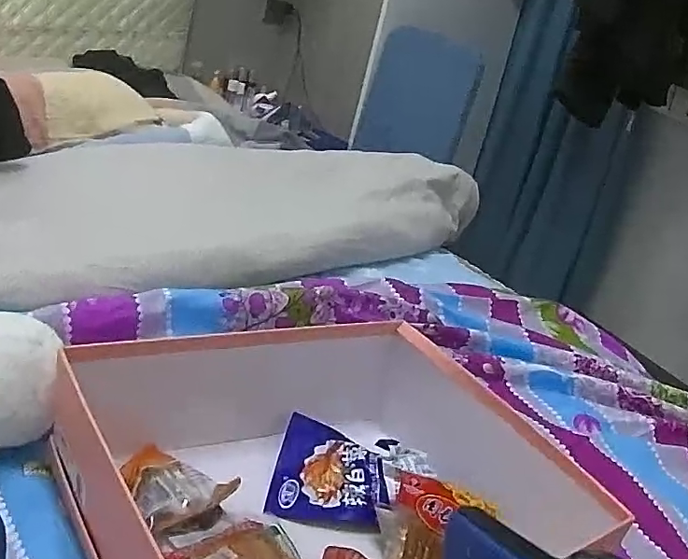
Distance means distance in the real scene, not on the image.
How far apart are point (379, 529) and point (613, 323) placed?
2276mm

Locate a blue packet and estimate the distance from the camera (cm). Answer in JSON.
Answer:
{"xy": [321, 479], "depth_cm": 58.6}

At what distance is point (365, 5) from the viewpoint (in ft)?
7.057

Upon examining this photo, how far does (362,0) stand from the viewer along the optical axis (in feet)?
7.072

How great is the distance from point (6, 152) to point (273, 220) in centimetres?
41.7

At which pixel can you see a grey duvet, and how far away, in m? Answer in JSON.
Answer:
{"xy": [40, 223], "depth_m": 0.805}

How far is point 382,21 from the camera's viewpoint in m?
2.121

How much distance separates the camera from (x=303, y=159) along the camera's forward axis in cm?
128.9

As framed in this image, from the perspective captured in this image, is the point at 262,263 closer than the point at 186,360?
No

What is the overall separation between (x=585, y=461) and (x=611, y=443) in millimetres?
79

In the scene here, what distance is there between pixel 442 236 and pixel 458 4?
1.341m

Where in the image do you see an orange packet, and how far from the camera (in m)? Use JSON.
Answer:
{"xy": [176, 483], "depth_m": 0.501}

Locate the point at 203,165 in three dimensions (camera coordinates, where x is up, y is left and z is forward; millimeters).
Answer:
(190, 226, 1129)

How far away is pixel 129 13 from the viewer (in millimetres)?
1980

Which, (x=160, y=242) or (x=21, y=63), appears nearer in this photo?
(x=160, y=242)

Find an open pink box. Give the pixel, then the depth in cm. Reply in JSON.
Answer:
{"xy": [536, 445], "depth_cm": 55.3}

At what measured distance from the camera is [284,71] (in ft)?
7.856

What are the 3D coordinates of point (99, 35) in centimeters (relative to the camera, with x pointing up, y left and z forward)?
(75.5, 71.0, 193.7)

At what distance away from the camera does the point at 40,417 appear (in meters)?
0.506

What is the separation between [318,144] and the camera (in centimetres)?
221.4
